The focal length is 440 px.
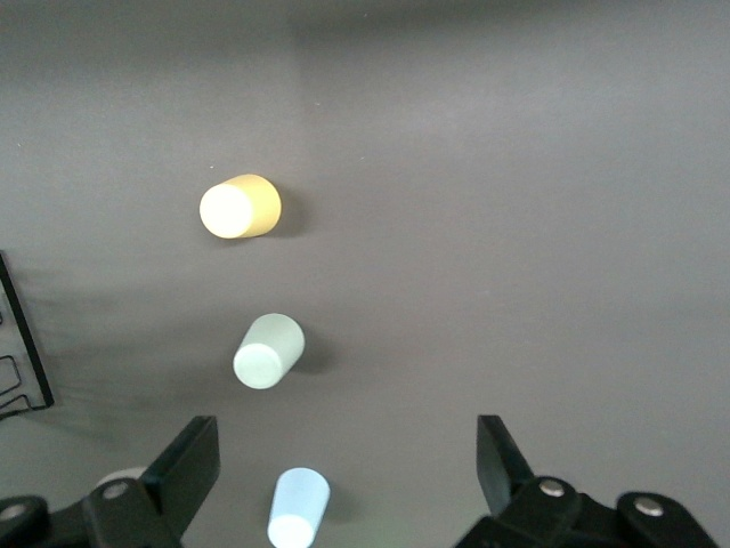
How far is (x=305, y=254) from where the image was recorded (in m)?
0.55

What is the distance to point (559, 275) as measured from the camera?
0.55 metres

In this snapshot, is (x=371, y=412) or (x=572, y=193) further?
(x=371, y=412)

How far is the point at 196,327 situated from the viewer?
58.1 centimetres

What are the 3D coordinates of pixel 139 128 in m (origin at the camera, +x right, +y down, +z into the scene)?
(-0.274, -0.177, 0.526)

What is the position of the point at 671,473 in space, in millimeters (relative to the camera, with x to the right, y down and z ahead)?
(419, 272, 603)

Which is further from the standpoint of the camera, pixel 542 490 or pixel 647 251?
pixel 647 251

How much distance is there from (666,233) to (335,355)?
1.434ft

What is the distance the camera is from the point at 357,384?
0.59 meters

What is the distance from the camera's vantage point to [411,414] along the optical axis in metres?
0.60

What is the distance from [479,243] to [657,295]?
0.770ft

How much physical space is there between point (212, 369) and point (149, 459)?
0.17m

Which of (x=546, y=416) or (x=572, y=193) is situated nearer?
(x=572, y=193)

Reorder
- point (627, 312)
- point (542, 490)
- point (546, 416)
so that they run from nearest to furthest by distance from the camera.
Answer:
point (542, 490)
point (627, 312)
point (546, 416)

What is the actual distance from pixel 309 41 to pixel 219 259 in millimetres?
281

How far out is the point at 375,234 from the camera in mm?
545

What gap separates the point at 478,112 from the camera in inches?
20.00

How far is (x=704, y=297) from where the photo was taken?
1.794 ft

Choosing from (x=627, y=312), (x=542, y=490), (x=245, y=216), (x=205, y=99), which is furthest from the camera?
(x=627, y=312)

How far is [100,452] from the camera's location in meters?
0.63

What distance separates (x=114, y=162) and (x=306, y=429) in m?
0.42

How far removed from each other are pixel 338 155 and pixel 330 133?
0.03m

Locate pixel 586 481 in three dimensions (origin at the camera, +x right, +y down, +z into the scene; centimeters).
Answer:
(30.6, 28.7, 61.1)
